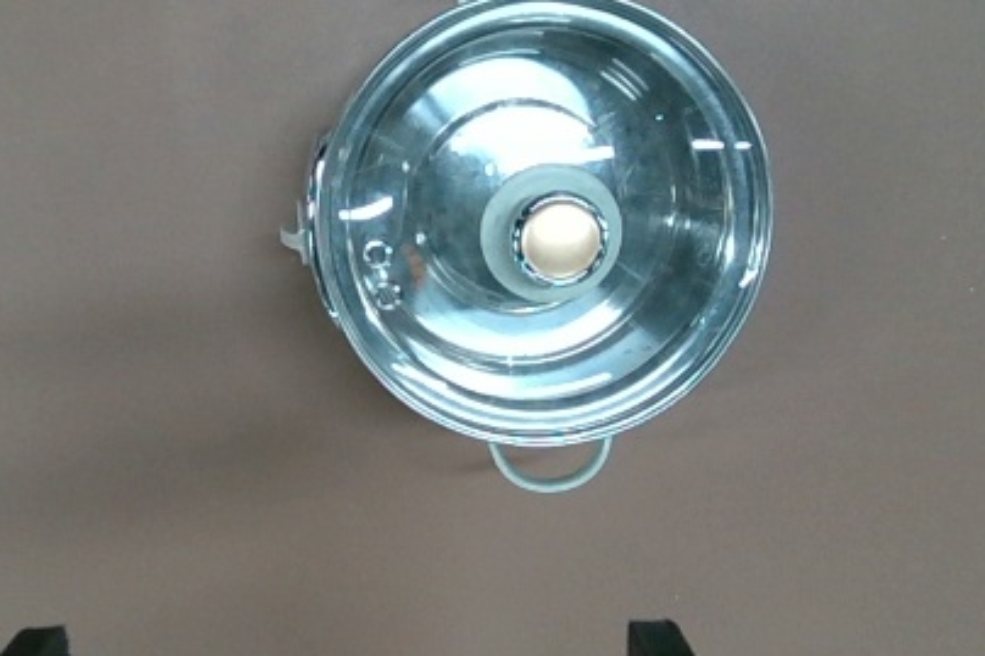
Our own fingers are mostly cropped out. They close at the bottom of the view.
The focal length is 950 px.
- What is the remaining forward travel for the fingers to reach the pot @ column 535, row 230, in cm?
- 28.8 cm
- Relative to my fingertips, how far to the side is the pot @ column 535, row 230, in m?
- right 0.071 m
